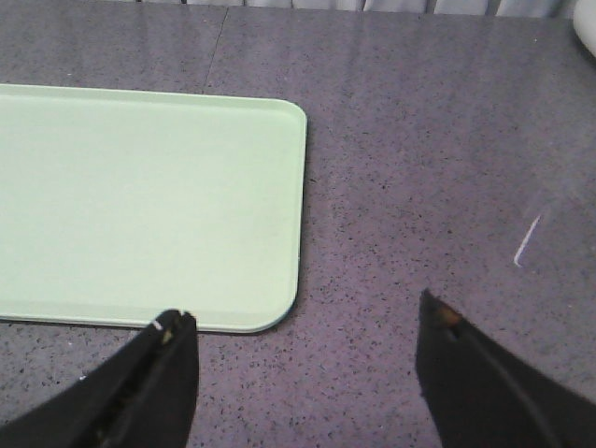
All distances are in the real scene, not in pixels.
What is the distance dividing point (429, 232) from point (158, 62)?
1.228ft

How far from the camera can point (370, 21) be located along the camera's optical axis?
62.9 cm

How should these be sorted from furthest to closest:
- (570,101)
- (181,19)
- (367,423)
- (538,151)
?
(181,19) > (570,101) > (538,151) > (367,423)

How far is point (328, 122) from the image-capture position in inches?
18.61

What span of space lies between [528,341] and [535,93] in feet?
1.058

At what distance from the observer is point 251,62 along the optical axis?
0.549 meters

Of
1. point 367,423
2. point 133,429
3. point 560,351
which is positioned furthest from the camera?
point 560,351

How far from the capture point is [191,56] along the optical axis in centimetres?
55.4

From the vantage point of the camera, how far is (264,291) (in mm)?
333

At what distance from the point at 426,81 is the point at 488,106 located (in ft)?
0.244

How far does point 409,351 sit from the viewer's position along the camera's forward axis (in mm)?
309

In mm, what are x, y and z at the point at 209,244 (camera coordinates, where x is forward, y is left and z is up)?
(361, 69, -16)

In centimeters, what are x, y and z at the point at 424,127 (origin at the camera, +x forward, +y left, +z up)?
(47.2, -13.0, 9.9)

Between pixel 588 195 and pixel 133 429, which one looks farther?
pixel 588 195

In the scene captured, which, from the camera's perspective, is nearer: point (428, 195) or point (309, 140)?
point (428, 195)

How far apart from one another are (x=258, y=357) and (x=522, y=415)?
25.0 centimetres

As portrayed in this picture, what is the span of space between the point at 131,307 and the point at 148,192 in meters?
0.113

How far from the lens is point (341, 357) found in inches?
12.00

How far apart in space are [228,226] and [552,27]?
54.7 centimetres

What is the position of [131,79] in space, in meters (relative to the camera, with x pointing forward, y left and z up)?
(0.515, 0.187, 0.162)

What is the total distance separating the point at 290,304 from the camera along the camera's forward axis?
316 millimetres

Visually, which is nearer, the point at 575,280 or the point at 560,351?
the point at 560,351

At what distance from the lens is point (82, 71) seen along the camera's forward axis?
0.523 meters
